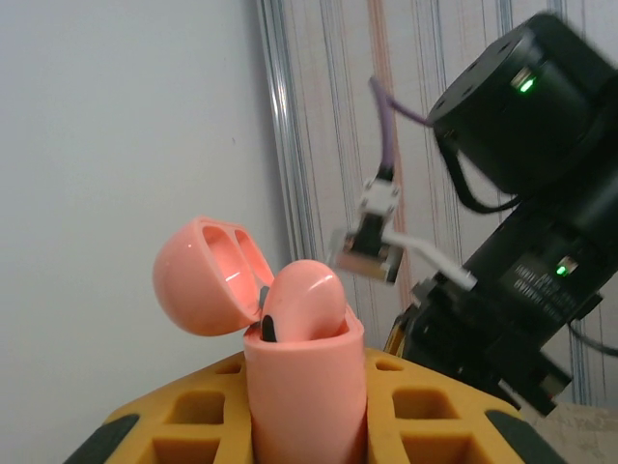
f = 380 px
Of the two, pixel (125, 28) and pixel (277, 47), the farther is pixel (277, 47).
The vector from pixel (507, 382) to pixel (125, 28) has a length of 74 centimeters.
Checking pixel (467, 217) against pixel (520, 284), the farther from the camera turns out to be pixel (467, 217).
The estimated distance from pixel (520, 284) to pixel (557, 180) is 5 centimeters.
